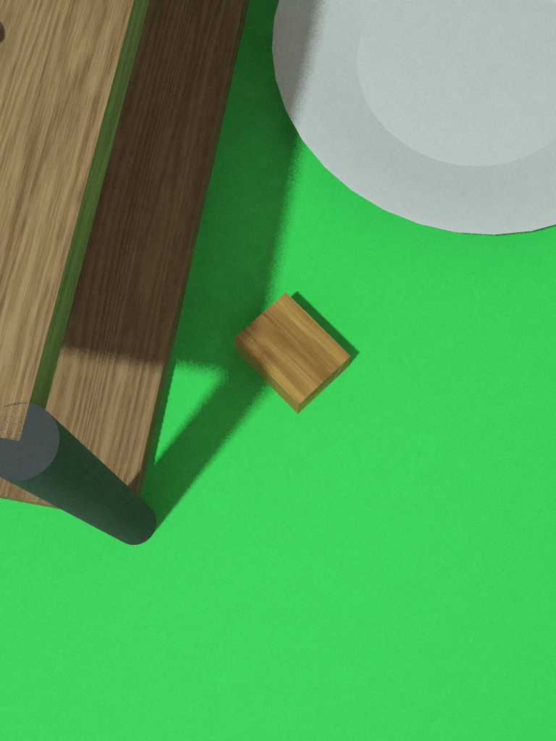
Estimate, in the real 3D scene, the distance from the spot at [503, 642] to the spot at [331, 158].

25.9 cm

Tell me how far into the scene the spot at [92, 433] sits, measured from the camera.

44.7 cm

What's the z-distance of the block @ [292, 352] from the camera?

45.3 cm

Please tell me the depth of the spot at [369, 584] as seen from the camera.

44.4 cm

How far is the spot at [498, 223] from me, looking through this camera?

47.3 cm

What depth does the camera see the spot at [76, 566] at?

44.6 cm

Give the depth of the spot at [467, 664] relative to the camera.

43.5 cm

